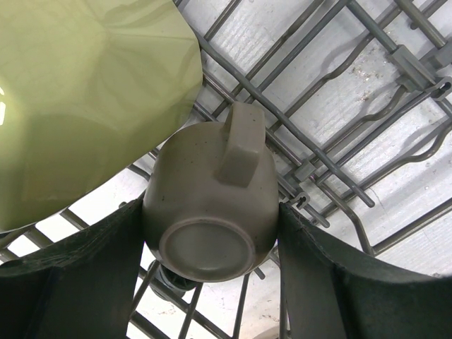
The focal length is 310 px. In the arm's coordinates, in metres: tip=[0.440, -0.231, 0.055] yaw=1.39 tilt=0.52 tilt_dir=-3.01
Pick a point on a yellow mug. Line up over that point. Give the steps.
Yellow mug: pixel (51, 106)
Going straight down, the gripper lands at: (211, 207)
Error right in the image ~ -0.023 m
Error up in the image ~ 0.061 m
Image right, in the arm's axes = (cos(yaw), sin(yaw)) = (cos(1.39), sin(1.39)) = (0.180, 0.984)
Image up, in the arm's axes = (-sin(yaw), cos(yaw)) = (-0.984, 0.180)
Move = error right * image right + error up * image up = -0.023 * (0.180, 0.984) + 0.061 * (-0.984, 0.180) = (-0.064, -0.012) m
Goal = tip + move = (0.440, -0.231) + (-0.064, -0.012) = (0.376, -0.243) m
Distance to move = sqrt((-0.064)**2 + (-0.012)**2) = 0.065 m
Lined up before moving (within 0.02 m)? 0.065 >= 0.02, so no
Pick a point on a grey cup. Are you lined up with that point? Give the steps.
Grey cup: pixel (207, 191)
Going straight down, the gripper lands at: (211, 207)
Error right in the image ~ 0.005 m
Error up in the image ~ 0.024 m
Image right, in the arm's axes = (cos(yaw), sin(yaw)) = (cos(1.39), sin(1.39)) = (0.180, 0.984)
Image up, in the arm's axes = (-sin(yaw), cos(yaw)) = (-0.984, 0.180)
Move = error right * image right + error up * image up = 0.005 * (0.180, 0.984) + 0.024 * (-0.984, 0.180) = (-0.023, 0.009) m
Goal = tip + move = (0.440, -0.231) + (-0.023, 0.009) = (0.417, -0.222) m
Distance to move = sqrt((-0.023)**2 + 0.009**2) = 0.025 m
Lined up (within 0.02 m)? 0.025 >= 0.02, so no
